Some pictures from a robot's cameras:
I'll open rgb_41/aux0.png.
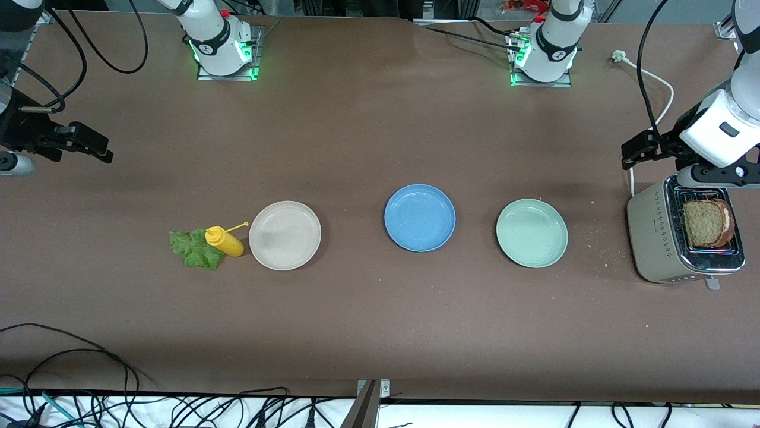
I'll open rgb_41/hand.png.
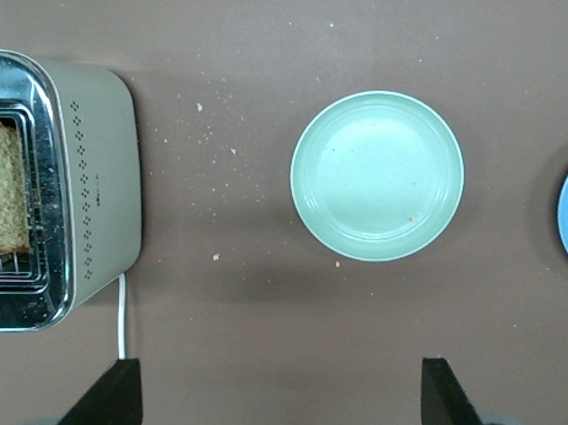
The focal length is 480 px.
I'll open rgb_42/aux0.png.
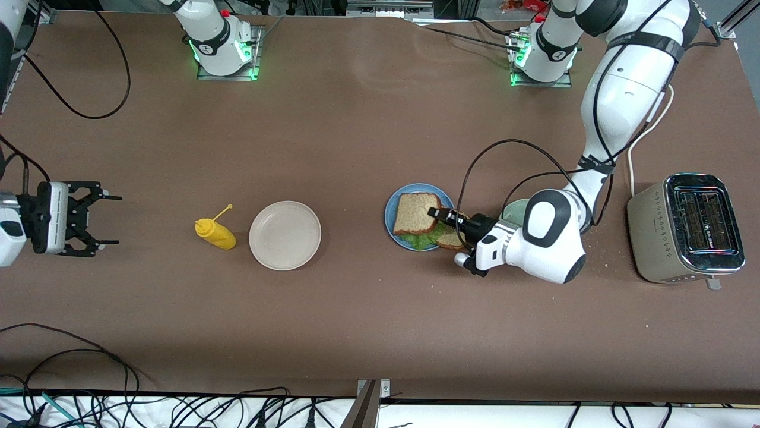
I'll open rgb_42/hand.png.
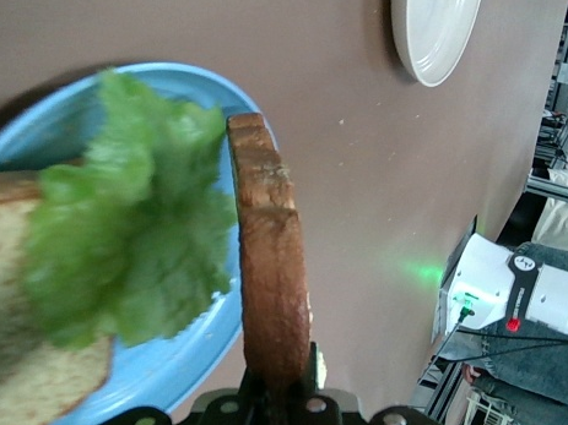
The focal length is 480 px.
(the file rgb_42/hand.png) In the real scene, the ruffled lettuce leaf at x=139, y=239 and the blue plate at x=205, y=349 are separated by 146 millimetres, point to point.
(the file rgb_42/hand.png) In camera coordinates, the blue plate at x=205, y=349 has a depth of 312 millimetres.
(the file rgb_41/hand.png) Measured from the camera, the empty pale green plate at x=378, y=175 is 556 millimetres away.
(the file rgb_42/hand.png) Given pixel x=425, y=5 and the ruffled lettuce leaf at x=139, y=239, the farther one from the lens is pixel x=425, y=5.
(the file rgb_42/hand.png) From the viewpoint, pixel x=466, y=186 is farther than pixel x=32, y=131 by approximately 632 millimetres.
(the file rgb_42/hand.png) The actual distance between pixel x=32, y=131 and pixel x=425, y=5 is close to 383 millimetres.
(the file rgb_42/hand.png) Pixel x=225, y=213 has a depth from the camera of 224 millimetres.
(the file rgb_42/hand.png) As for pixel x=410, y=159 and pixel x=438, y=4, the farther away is pixel x=410, y=159.
